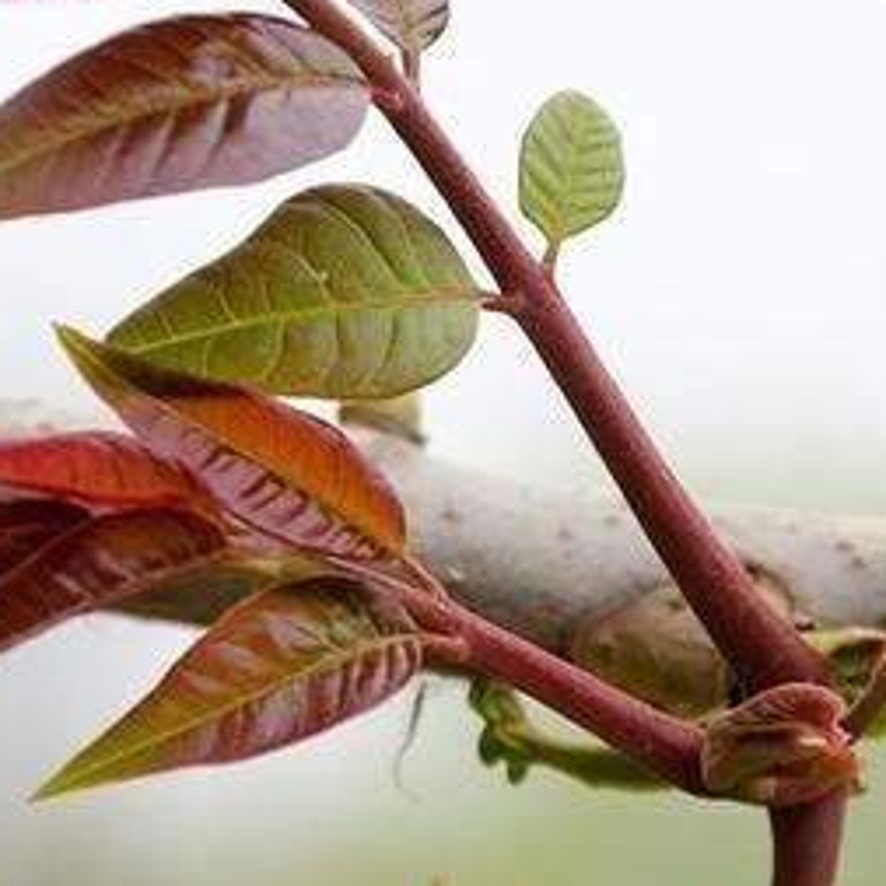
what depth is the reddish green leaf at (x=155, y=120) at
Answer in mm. approximately 434mm
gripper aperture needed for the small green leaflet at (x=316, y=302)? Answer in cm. approximately 2.3cm
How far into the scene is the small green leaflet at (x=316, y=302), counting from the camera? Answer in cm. approximately 44.2cm
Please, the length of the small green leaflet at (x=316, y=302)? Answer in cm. approximately 4.0cm
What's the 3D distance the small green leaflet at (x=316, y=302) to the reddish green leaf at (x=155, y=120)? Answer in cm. approximately 2.7cm
